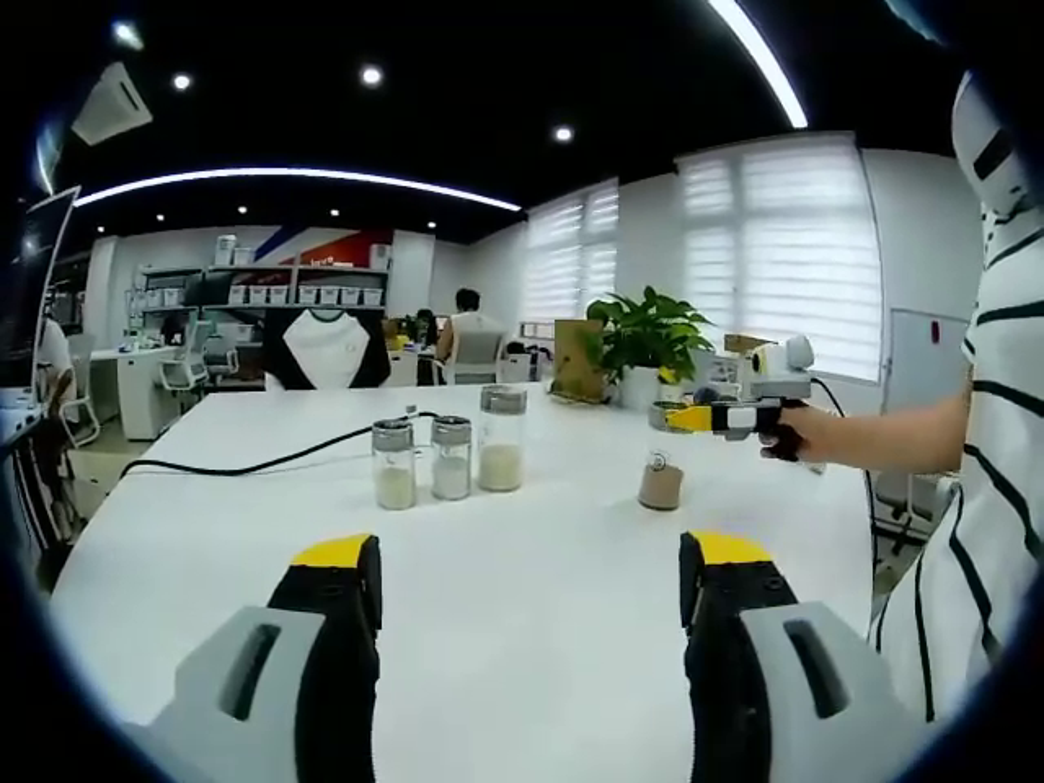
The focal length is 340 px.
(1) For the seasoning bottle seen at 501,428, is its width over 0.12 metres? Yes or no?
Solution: No
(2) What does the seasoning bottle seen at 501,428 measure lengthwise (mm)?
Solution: I make the seasoning bottle seen at 501,428 about 126 millimetres.
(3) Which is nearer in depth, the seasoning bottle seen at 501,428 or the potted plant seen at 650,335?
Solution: The seasoning bottle, by the look of it.
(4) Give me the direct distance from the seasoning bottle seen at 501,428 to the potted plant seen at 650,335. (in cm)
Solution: Just about 63.2 centimetres.
